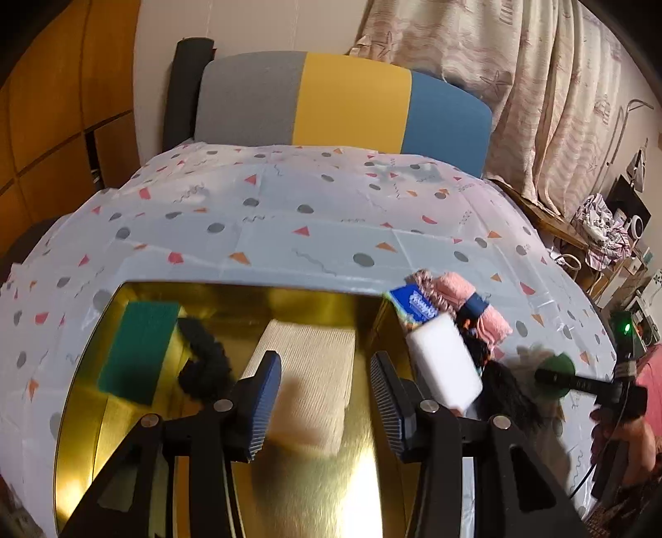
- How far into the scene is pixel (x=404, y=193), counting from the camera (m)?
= 0.579
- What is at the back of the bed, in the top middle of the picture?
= It is a padded headboard with grey, yellow and blue sections.
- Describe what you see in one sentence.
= A shiny gold tray holding a few small items sits on a bed covered with a patterned sheet, with more small items beside it and a person's hand holding a black device at the right.
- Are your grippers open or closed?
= Open.
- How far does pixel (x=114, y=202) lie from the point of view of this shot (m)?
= 0.373
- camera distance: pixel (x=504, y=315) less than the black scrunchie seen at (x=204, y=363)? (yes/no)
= No.
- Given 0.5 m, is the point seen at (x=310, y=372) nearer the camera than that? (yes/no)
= Yes.
